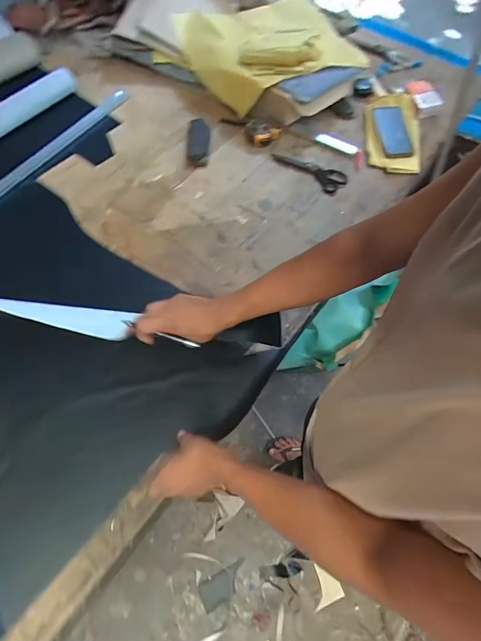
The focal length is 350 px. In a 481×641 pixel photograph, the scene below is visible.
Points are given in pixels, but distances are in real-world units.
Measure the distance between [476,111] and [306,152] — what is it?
69.7cm

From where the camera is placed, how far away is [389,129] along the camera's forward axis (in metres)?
0.943

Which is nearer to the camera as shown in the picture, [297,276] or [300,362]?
[297,276]

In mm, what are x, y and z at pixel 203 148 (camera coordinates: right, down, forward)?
(-95, -439, 907)

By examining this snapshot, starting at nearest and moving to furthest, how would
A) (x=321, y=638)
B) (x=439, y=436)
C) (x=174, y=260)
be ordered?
(x=439, y=436) → (x=174, y=260) → (x=321, y=638)

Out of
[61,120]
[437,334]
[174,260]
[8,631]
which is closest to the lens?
[437,334]

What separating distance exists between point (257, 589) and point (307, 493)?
113.6cm

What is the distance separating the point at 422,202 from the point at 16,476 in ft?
2.356

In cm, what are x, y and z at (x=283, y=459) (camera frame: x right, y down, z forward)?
(17.0, 54.8, 139.1)

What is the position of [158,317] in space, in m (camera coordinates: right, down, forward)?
(-0.129, -0.004, 0.557)

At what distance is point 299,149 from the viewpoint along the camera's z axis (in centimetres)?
92.0

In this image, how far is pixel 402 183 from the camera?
87.6cm

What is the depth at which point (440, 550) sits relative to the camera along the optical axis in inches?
10.61

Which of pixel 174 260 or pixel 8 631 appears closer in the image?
pixel 8 631

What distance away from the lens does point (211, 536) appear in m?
1.314

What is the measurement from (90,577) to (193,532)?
874 millimetres

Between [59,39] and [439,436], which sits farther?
[59,39]

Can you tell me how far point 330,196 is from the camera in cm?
87.0

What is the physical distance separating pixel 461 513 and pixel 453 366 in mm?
97

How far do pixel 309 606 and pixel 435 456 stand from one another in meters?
1.356

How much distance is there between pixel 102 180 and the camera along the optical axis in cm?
88.2

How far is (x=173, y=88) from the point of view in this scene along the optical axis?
101.9 centimetres

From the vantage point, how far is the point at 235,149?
36.31 inches
